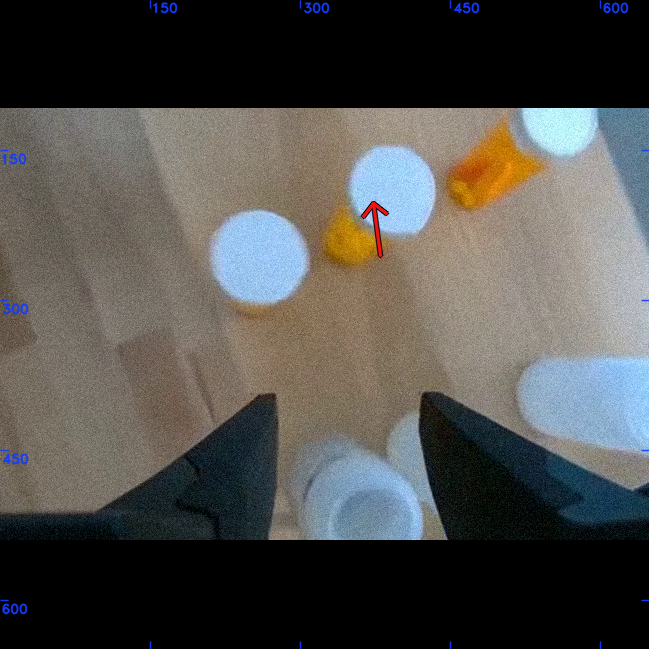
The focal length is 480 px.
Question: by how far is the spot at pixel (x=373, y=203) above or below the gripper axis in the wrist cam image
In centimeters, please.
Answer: up by 4.1

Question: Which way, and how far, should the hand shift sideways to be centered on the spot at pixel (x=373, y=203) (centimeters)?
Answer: right by 0.8

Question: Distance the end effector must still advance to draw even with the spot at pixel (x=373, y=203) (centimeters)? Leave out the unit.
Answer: 4.8

